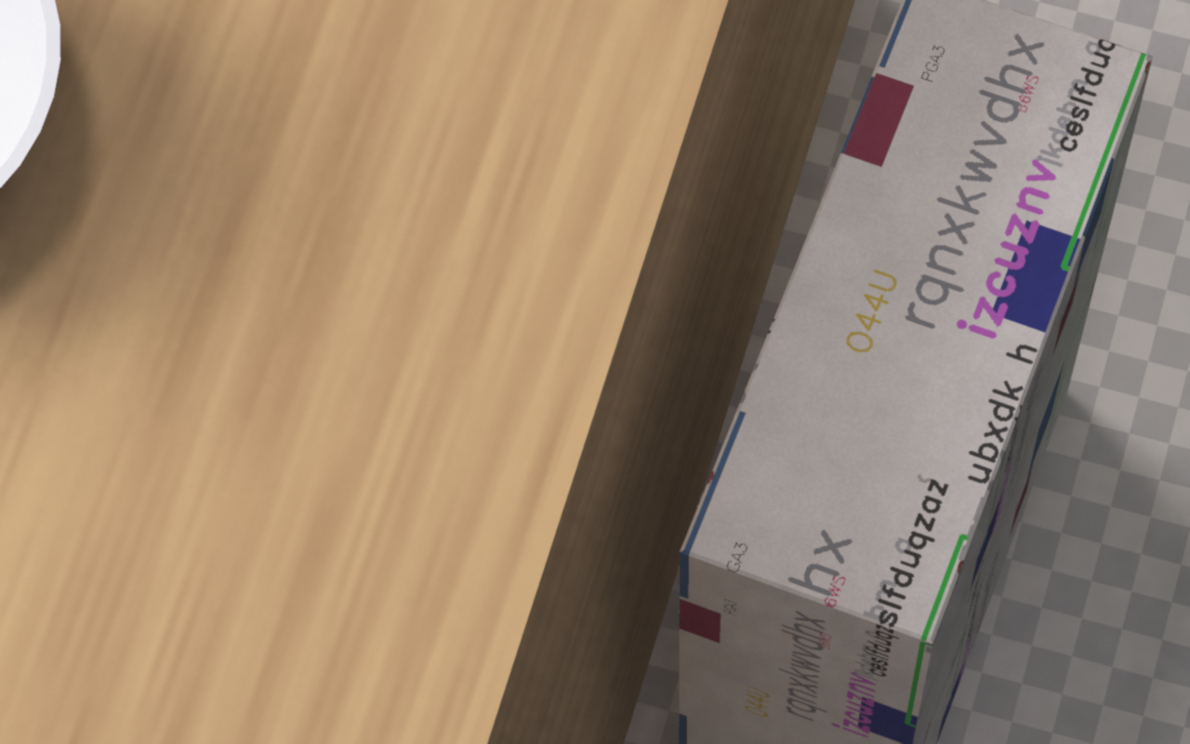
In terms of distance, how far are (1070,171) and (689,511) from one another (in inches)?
8.53

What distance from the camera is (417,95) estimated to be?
85.4 centimetres

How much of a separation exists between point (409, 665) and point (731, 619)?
126 millimetres

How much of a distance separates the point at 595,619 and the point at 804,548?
75 millimetres

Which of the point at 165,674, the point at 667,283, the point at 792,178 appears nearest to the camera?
the point at 165,674

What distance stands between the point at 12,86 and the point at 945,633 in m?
0.250

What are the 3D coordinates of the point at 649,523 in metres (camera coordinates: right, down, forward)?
(0.014, 0.038, 0.996)

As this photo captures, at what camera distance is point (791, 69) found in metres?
1.041

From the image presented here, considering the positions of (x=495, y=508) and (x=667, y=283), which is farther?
(x=667, y=283)

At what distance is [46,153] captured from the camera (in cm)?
85.0

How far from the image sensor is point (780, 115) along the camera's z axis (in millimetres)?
1045

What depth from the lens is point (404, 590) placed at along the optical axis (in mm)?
812

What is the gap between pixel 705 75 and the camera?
0.857 meters

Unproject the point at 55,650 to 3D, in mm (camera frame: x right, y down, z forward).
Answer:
(-111, 58, 808)

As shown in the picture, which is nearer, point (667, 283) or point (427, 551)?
point (427, 551)

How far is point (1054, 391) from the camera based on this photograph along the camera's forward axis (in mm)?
1036

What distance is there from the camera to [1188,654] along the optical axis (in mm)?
1094

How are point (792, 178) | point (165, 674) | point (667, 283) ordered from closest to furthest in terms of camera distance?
point (165, 674) < point (667, 283) < point (792, 178)

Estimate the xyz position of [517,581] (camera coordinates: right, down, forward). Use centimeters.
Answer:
(-1.6, 4.3, 81.2)

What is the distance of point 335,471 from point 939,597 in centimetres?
14.5

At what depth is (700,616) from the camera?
36.07 inches

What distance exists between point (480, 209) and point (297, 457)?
6.8 centimetres
